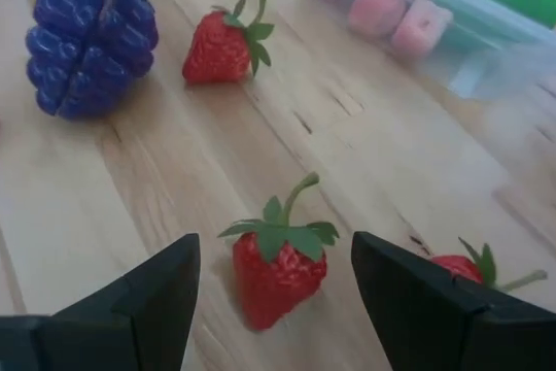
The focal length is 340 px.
The photo shows the strawberry at (276,262), relative to the purple grapes, on the right.
The purple grapes is the target; the vertical direction the strawberry at (276,262) needs to travel in the image is up.
